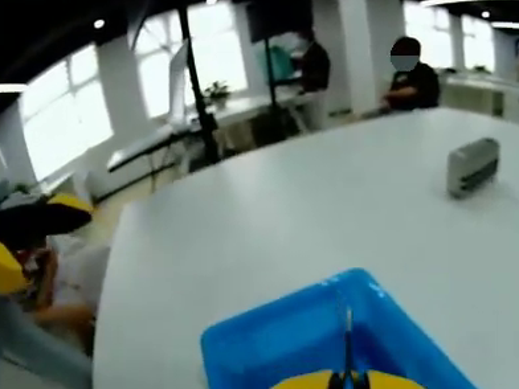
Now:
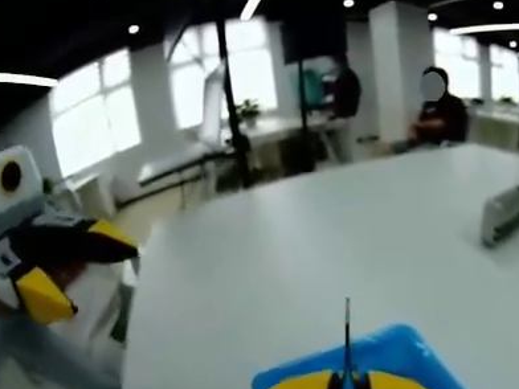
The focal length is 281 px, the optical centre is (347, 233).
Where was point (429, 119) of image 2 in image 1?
[401, 88]
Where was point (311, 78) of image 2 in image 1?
[279, 55]
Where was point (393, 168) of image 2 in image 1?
[363, 133]
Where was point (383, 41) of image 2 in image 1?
[352, 15]
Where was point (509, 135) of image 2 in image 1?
[483, 101]
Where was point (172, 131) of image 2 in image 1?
[143, 121]
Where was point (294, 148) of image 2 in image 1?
[265, 126]
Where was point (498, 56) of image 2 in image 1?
[470, 26]
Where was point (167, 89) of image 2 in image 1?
[135, 79]
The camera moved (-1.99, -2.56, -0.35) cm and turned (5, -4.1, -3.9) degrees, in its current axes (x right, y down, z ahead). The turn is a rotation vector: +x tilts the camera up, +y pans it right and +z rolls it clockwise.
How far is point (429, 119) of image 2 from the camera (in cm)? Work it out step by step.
In image 1: (401, 88)
Lens distortion: too large to triangulate
Depth by eye ≈ 198.1 cm
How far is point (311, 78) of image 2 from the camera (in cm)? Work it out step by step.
In image 1: (279, 55)
Lens distortion: too large to triangulate
Depth by eye ≈ 163.3 cm
